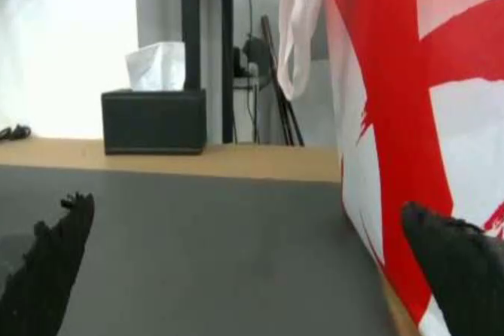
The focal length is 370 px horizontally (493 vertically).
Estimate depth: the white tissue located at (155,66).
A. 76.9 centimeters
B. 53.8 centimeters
A
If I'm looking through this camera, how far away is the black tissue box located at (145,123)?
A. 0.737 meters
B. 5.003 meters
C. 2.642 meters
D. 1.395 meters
A
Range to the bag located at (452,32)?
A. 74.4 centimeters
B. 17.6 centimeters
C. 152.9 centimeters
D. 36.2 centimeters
B
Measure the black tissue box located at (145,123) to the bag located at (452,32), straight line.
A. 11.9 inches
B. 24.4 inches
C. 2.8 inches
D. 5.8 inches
B
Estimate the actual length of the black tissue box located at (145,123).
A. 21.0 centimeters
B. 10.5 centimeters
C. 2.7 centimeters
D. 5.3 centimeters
A
